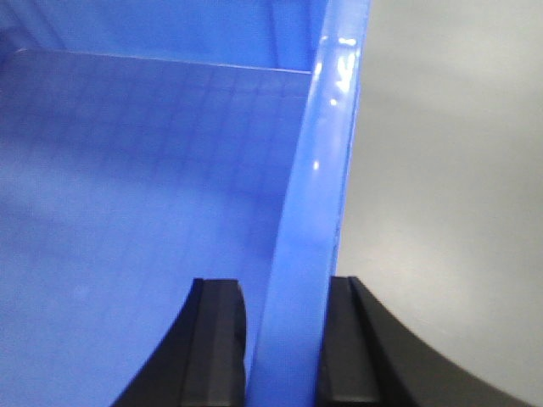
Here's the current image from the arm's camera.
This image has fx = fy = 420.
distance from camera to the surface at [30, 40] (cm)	37.1
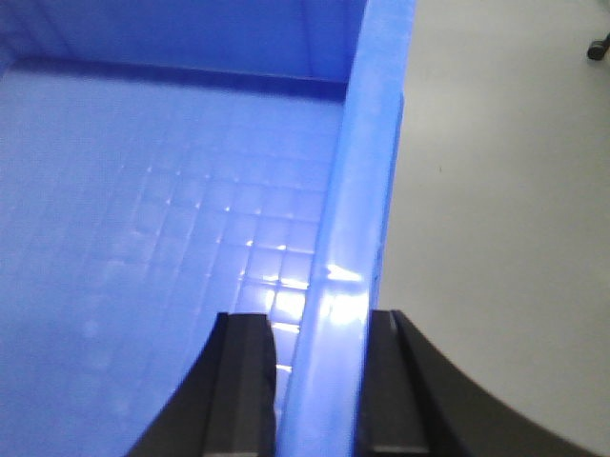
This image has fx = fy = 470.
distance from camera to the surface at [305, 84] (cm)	33.1
